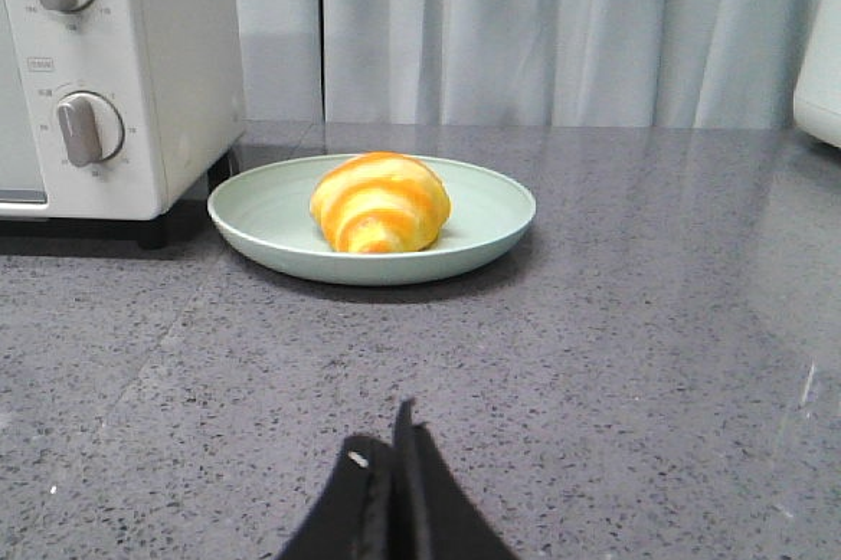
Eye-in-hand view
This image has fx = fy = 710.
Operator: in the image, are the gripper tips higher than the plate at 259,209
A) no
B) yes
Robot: A) no
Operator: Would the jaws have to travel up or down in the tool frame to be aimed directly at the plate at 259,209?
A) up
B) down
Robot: B) down
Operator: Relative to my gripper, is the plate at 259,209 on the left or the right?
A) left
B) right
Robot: A) left
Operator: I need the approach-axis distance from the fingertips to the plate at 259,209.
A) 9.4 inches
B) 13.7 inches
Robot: B) 13.7 inches
